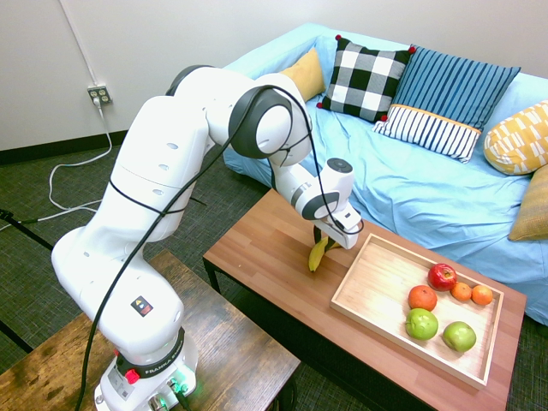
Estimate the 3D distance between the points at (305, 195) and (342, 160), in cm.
13.9
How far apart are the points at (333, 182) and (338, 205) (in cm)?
6.5
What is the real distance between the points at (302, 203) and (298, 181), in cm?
6.1
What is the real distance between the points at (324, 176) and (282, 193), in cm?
12.0
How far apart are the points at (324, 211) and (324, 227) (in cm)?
18.7
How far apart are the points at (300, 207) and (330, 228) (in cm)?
19.3
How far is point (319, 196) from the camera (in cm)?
84.2
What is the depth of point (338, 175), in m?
0.853
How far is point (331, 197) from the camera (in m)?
0.854
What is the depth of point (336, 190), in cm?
86.8
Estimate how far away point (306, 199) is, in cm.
85.0
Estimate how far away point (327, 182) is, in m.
0.854
